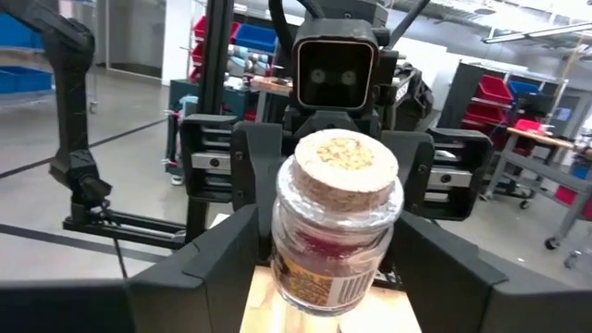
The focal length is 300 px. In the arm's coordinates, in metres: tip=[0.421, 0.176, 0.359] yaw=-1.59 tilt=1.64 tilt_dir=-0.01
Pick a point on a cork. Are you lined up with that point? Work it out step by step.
Cork: at (346, 166)
Going straight down, the gripper lands at: (326, 219)
Error right in the picture ≈ -0.001 m
Error up in the picture ≈ -0.020 m, after correcting for the viewing angle (in raw pixels, the point is above the landing spot)
Picture right, in the arm's axes = (cos(yaw), sin(yaw)) = (cos(-1.59), sin(-1.59)) = (-0.019, -1.000)
Picture up, in the arm's axes = (-sin(yaw), cos(yaw)) = (1.000, -0.019)
Move = error right × picture right + error up × picture up = -0.001 × (-0.019, -1.000) + (-0.020) × (1.000, -0.019) = (-0.020, 0.001) m
New position = tip + move = (0.421, 0.176) + (-0.020, 0.001) = (0.401, 0.177) m
Length of the move = √((-0.020)² + 0.001²) = 0.02002 m
Lined up (within 0.02 m)? 0.02002 ≥ 0.02, so no
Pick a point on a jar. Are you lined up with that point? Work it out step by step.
Jar: at (331, 232)
Going straight down, the gripper lands at: (326, 219)
Error right in the picture ≈ -0.003 m
Error up in the picture ≈ -0.026 m
Picture right, in the arm's axes = (cos(yaw), sin(yaw)) = (cos(-1.59), sin(-1.59)) = (-0.019, -1.000)
Picture up, in the arm's axes = (-sin(yaw), cos(yaw)) = (1.000, -0.019)
Move = error right × picture right + error up × picture up = -0.003 × (-0.019, -1.000) + (-0.026) × (1.000, -0.019) = (-0.026, 0.003) m
New position = tip + move = (0.421, 0.176) + (-0.026, 0.003) = (0.395, 0.179) m
Length of the move = √((-0.026)² + 0.003²) = 0.026 m
Lined up (within 0.02 m)? 0.026 ≥ 0.02, so no
